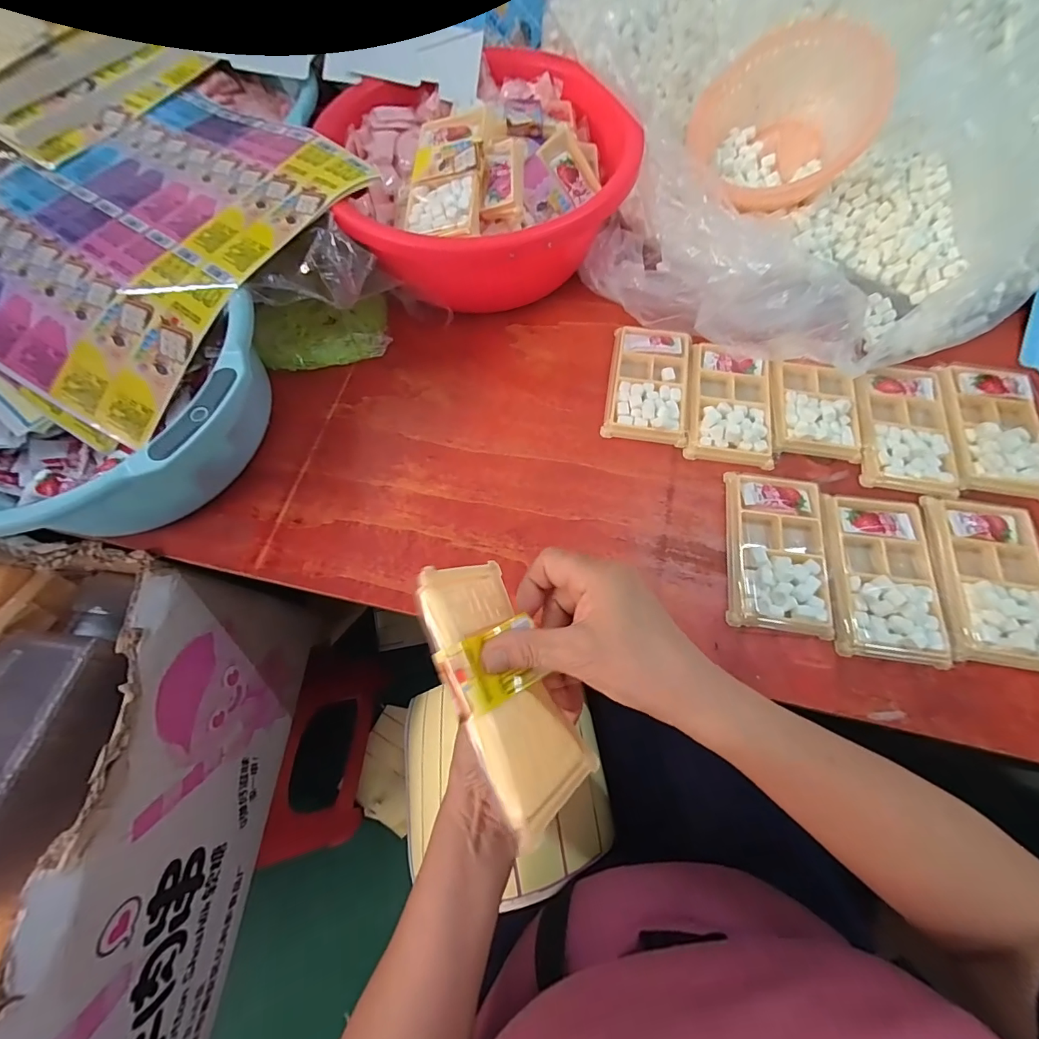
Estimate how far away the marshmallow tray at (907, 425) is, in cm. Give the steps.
Edge pixels: (907, 369), (907, 491)
Actual size ≈ 11.6 cm
Apparent size = 491 − 369 = 122 px
Focal length ≈ 440 px
Depth = focal length × actual size / apparent size = 440 × 11.6 / 122 = 41.8 cm
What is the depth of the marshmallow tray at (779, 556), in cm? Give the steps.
Edge pixels: (778, 477), (780, 630)
Actual size ≈ 12.9 cm
Apparent size = √((780 − 778)² + (630 − 477)²) = 153 px
Depth = focal length × actual size / apparent size = 440 × 12.9 / 153 = 37.1 cm
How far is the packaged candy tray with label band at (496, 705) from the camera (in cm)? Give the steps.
Edge pixels: (428, 568), (547, 827)
Actual size ≈ 16.1 cm
Apparent size = √((547 − 428)² + (827 − 568)²) = 285 px
Depth = focal length × actual size / apparent size = 440 × 16.1 / 285 = 24.9 cm
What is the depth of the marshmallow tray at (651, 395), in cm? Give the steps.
Edge pixels: (658, 330), (642, 441)
Actual size ≈ 11.3 cm
Apparent size = √((658 − 642)² + (441 − 330)²) = 112 px
Depth = focal length × actual size / apparent size = 440 × 11.3 / 112 = 44.4 cm
